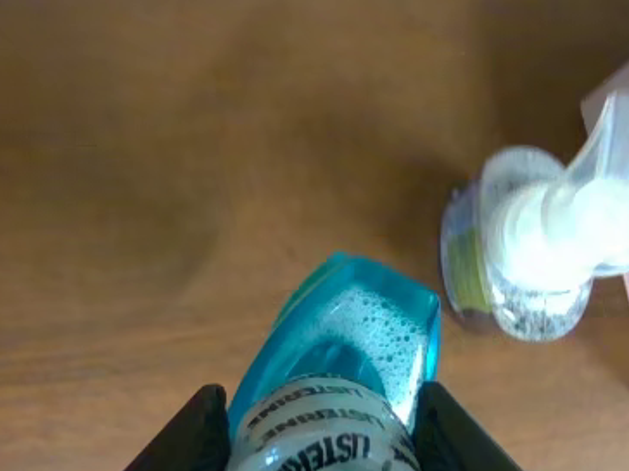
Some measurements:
(1) Where along the depth axis is the spot at pixel 190,66, counting from the camera? Measure in cm. Roughly is fine. Format: JSON
Solution: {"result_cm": 36}
(2) Compute the depth of the spot at pixel 379,176 in camera coordinates. Measure in cm. Roughly is fine. Format: JSON
Solution: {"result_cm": 34}
(3) Find the distance between the spot at pixel 178,273 and the spot at pixel 190,66. Measure in cm. Roughly is fine. Format: JSON
Solution: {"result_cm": 13}
(4) Calculate the distance from the spot at pixel 201,233 to the spot at pixel 379,176. Measure in cm. Roughly is fine. Format: JSON
Solution: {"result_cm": 11}
(5) What depth does the camera see the spot at pixel 59,408 at? Measure in cm. Roughly is fine. Format: JSON
Solution: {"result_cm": 33}
(6) How far is the spot at pixel 457,378 away from the spot at pixel 168,230? Measure in cm. Roughly is fine. Format: JSON
Solution: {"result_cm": 19}
(7) How far is the spot at pixel 201,233 from me, looking through this camera? Measure in cm. Roughly is fine. Format: JSON
Solution: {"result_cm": 34}
(8) What is the distance between the camera and the spot at pixel 168,230? Measure in cm. Roughly is fine. Format: JSON
Solution: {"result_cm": 34}
